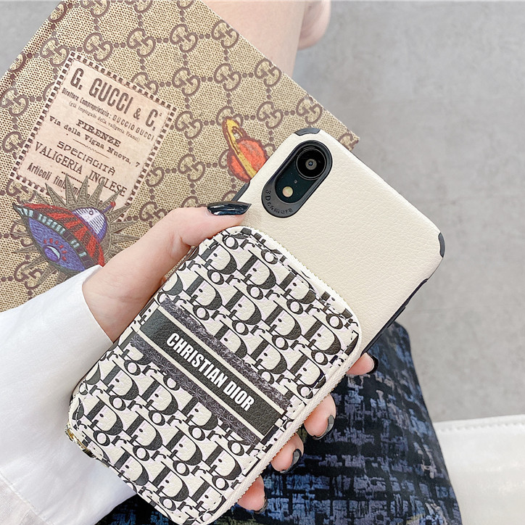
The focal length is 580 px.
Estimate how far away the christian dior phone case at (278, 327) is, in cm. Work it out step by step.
Endpoints: (385, 181), (125, 482)
Real span ≈ 16.1 cm
Apparent span = sqrt((385 - 125)^2 + (482 - 181)^2) = 398 px
Depth = focal length * real span / apparent span = 580 * 16.1 / 398 = 23.5 cm
